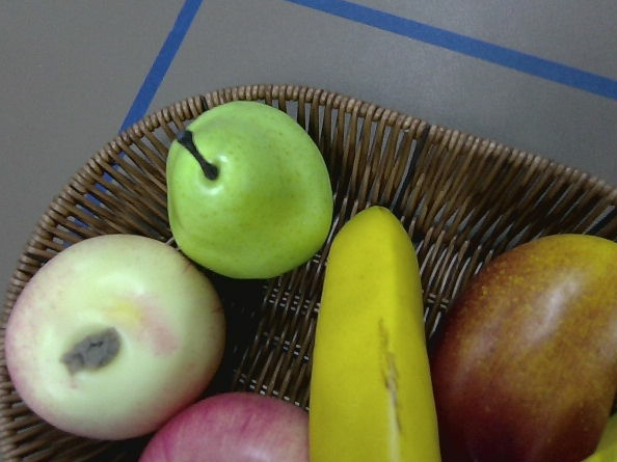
Where along the depth axis is the spot at pixel column 195, row 215, counting from the camera? Report lengths in millimetres. Answer in JSON. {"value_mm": 170}
Estimate the true distance between the spot at pixel column 385, row 294 and the spot at pixel column 195, row 215. Report lengths in millimetres. Answer in JSON. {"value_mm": 72}
Between the spot at pixel column 385, row 294 and the spot at pixel column 12, row 401, what's closest to the camera? Answer in JSON. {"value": "spot at pixel column 385, row 294"}
Along the viewing direction, how far away is the spot at pixel column 610, row 139? Report lengths in millimetres. Answer in JSON. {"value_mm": 233}
Would you say the spot at pixel column 429, row 299 lies more than 100 millimetres from where the camera is? Answer in JSON. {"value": true}
how far away is the spot at pixel column 176, row 127 from the camera in this shot
Report lengths in millimetres. Answer in JSON. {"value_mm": 224}
I'd like the distance from the camera to the spot at pixel column 353, row 115. Report lengths in millimetres. Answer in JSON. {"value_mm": 211}
